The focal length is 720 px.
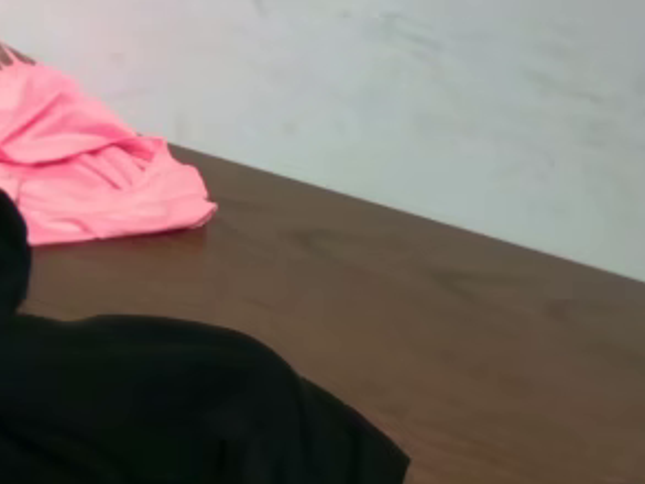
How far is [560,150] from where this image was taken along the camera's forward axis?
0.626 m

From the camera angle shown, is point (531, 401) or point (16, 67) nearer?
point (531, 401)

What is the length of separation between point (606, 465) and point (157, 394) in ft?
0.912

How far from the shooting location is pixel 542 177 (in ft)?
2.088

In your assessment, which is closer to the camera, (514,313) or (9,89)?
(9,89)

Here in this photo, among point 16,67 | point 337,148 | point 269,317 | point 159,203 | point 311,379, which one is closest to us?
point 311,379

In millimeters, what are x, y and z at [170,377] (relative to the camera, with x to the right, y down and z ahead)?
(-63, 56, 289)

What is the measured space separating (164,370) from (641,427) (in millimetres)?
332

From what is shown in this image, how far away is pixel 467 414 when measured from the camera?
0.420 m

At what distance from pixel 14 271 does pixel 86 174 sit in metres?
0.139

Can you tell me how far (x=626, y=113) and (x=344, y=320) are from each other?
0.316 metres

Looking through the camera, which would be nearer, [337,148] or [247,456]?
[247,456]

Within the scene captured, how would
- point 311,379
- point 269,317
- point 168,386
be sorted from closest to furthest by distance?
point 168,386 < point 311,379 < point 269,317

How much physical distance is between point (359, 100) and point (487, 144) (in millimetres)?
115

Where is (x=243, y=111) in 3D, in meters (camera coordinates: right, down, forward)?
(-0.068, -0.109, 0.600)

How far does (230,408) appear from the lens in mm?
305

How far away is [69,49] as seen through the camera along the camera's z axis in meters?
0.569

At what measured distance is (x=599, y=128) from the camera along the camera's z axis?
0.618 metres

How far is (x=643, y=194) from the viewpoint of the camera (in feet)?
2.124

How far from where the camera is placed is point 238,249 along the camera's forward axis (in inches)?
19.48

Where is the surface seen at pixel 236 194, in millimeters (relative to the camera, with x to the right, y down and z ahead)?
(-69, -37, 565)

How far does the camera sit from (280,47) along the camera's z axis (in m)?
0.578
